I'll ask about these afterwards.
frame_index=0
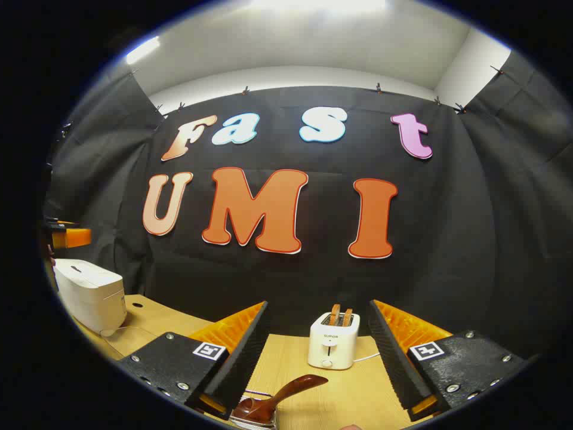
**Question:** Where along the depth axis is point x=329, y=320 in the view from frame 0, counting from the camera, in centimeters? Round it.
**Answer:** Close to 46 cm.

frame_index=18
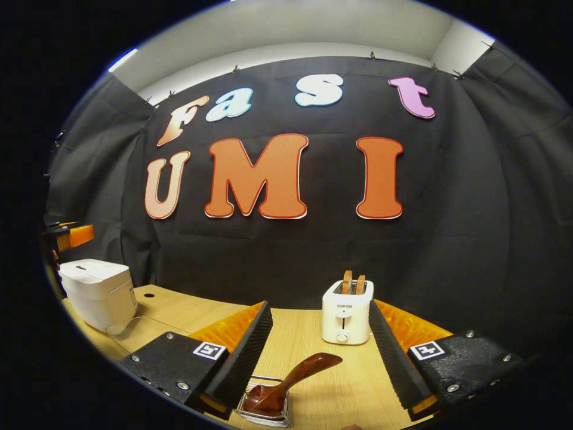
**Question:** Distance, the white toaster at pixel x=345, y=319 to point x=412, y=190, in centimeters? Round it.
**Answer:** Estimated: 49 cm.

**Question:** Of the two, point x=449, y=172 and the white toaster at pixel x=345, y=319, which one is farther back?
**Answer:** Point x=449, y=172.

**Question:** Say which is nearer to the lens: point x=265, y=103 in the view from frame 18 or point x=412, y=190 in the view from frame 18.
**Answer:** Looks like point x=412, y=190 in the view from frame 18.

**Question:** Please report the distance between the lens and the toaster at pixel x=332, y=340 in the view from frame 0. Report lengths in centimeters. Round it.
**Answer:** Maybe 35 cm.

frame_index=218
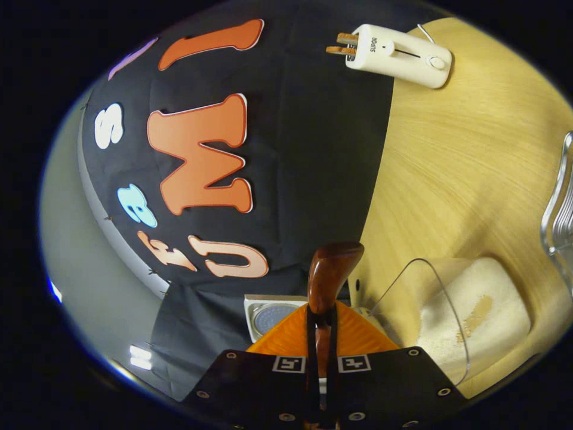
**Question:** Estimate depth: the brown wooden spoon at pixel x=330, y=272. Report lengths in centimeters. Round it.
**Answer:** About 10 cm.

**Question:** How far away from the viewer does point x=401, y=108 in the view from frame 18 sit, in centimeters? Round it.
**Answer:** Looks like 54 cm.

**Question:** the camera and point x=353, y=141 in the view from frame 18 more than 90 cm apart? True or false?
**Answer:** False

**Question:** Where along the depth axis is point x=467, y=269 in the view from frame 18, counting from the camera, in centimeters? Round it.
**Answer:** About 37 cm.

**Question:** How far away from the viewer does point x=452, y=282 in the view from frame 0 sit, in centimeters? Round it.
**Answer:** It's roughly 43 cm from the lens.

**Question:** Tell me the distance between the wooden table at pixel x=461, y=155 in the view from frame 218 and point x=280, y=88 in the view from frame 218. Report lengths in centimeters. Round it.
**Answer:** approx 41 cm

